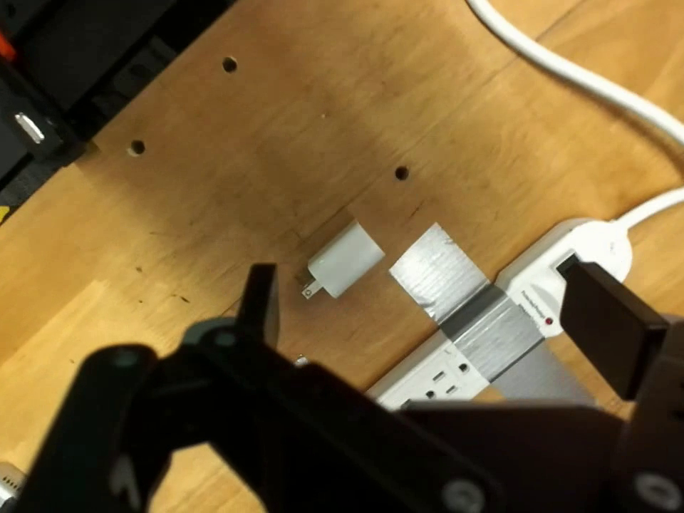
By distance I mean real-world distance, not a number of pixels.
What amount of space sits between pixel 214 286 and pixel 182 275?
0.02m

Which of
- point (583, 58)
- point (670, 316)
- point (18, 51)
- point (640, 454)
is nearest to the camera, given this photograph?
point (640, 454)

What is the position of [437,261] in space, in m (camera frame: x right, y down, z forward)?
(0.067, 0.003, 0.364)

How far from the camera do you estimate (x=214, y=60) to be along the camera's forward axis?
0.34 metres

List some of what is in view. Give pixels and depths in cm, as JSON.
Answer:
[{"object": "adapter", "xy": [598, 249], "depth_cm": 33.3}]

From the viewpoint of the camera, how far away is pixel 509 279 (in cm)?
34.4

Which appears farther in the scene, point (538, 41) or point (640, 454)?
point (538, 41)

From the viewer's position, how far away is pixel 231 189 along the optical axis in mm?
353

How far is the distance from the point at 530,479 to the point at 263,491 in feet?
0.17

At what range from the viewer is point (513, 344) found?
0.34 m

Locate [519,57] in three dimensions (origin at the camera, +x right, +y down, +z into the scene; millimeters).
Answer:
(116, -131, 344)

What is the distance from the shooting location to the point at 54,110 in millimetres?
322

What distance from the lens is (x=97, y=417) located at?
0.09m

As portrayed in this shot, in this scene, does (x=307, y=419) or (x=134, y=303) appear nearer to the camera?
(x=307, y=419)

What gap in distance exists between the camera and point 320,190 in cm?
35.4

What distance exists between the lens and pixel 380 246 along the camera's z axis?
14.23 inches

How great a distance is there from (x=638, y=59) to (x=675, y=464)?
0.35 metres

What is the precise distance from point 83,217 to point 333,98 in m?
0.19
